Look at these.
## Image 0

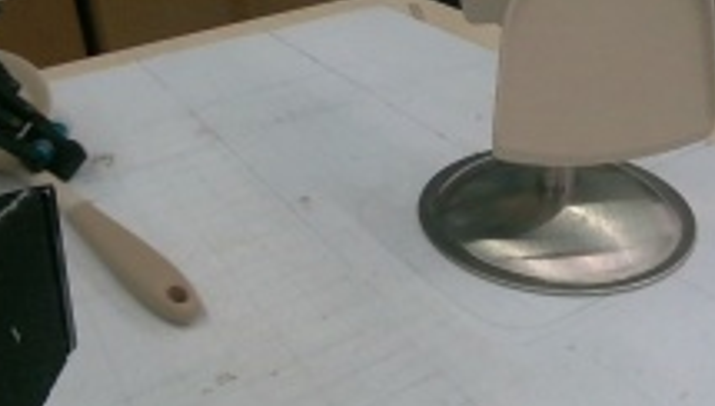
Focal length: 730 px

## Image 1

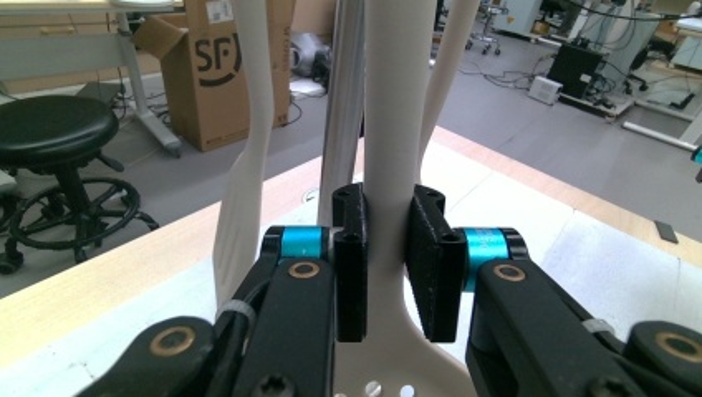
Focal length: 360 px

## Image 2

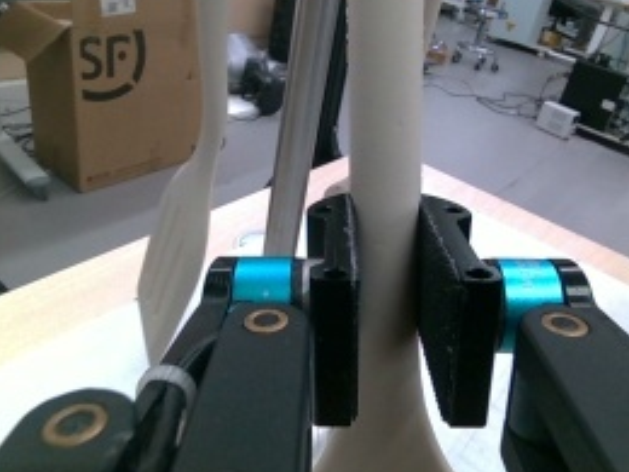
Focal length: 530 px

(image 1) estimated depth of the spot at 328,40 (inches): 124.5
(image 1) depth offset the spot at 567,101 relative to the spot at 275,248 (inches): 105.8
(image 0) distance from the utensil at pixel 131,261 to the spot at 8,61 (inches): 8.8
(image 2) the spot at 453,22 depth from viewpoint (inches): 190.3
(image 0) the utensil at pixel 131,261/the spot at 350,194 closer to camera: utensil at pixel 131,261
